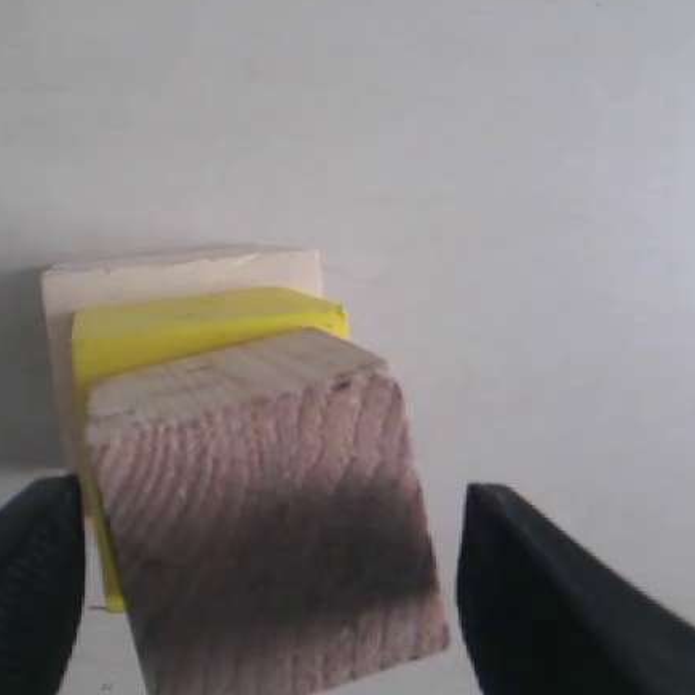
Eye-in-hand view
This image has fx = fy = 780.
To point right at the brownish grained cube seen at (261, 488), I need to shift 3mm left and 9mm up.
